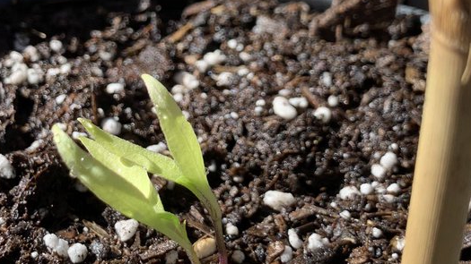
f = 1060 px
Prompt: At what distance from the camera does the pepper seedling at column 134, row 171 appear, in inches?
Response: 7.8in.

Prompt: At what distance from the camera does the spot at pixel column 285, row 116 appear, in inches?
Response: 10.6in.

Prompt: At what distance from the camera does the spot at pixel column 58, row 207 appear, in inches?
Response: 9.6in.

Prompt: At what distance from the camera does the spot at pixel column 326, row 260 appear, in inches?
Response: 9.0in.

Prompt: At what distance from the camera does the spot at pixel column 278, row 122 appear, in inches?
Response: 10.5in.

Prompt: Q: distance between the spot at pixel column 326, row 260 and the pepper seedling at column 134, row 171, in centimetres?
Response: 5.6cm.

